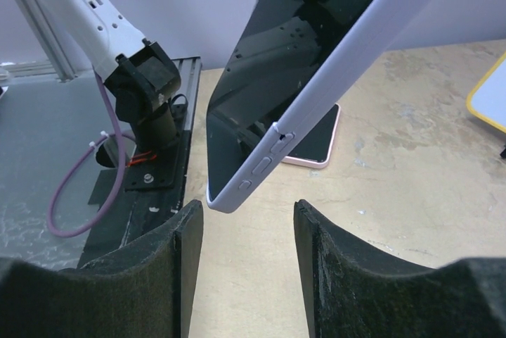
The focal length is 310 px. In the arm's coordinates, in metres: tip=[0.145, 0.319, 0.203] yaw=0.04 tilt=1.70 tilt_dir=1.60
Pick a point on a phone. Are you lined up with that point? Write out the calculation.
Phone: pixel (308, 155)
Spot straight below the gripper: (248, 205)
Offset right in the picture ≈ 0.065 m
Offset up in the picture ≈ 0.234 m
Picture right, in the arm's axes = (cos(yaw), sin(yaw)) = (cos(0.04), sin(0.04)) = (0.999, 0.040)
Picture up, in the arm's axes = (-sin(yaw), cos(yaw)) = (-0.040, 0.999)
Move = offset right * picture right + offset up * picture up = 0.065 * (0.999, 0.040) + 0.234 * (-0.040, 0.999) = (0.056, 0.236) m
Target = tip + move = (0.145, 0.319) + (0.056, 0.236) = (0.201, 0.555) m
Distance to move = sqrt(0.056^2 + 0.236^2) = 0.243 m
Lined up (within 0.02 m)? 0.243 >= 0.02, so no
